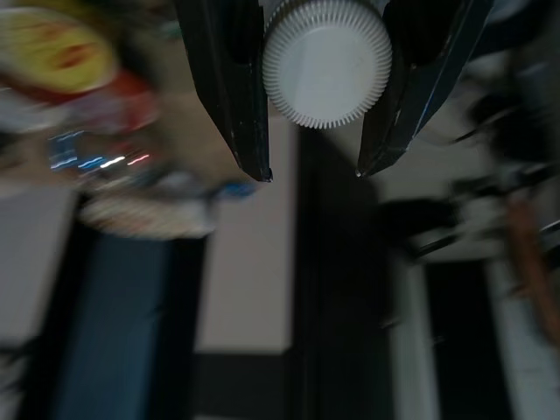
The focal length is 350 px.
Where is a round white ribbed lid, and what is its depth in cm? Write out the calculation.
Position in the image: (327, 48)
Opposite edges: (263, 64), (390, 64)
Size in pixels = 390 - 263 = 127 px
Real size ≈ 2.7 cm
Depth = focal length * real size / size in pixels = 350 * 2.7 / 127 = 7.4 cm
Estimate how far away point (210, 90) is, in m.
0.073
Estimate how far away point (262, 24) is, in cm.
7.2
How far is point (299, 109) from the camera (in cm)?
8.1
